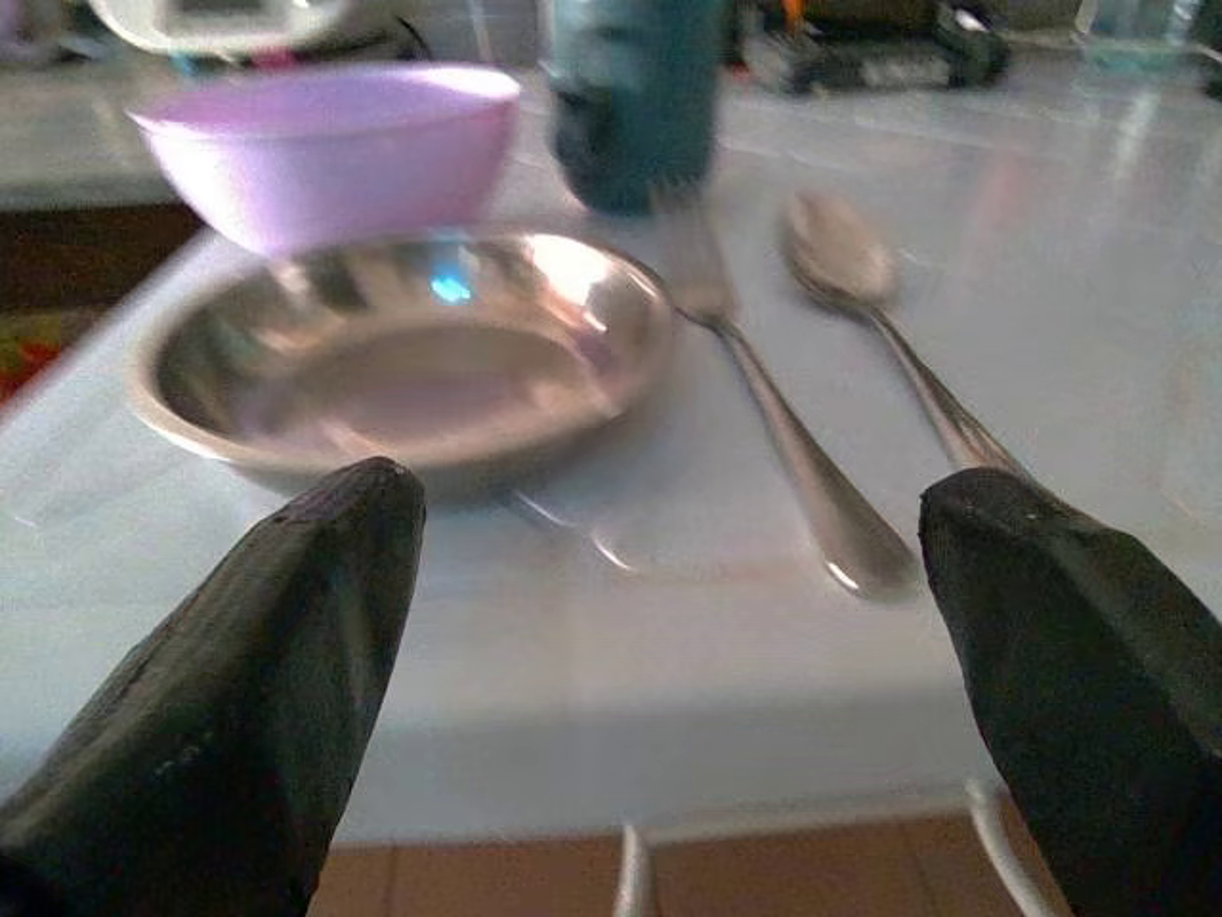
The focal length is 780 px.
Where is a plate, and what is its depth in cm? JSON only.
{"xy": [403, 352], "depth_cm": 24.9}
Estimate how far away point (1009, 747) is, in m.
0.081
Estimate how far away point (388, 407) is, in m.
0.225
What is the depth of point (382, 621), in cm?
8.6
